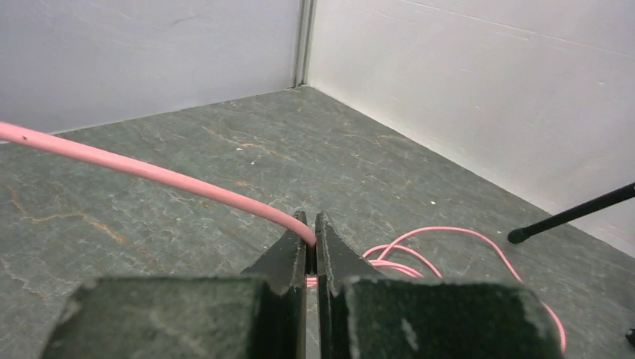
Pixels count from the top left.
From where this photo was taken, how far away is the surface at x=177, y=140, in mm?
Roughly 541mm from the viewpoint.
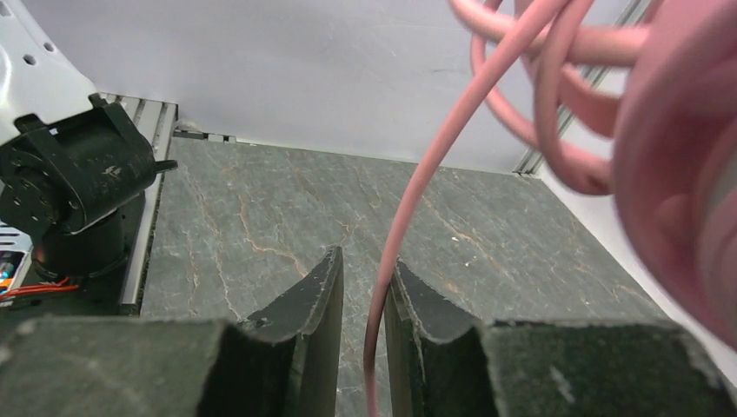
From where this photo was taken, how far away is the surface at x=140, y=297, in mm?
Roughly 332mm from the viewpoint.
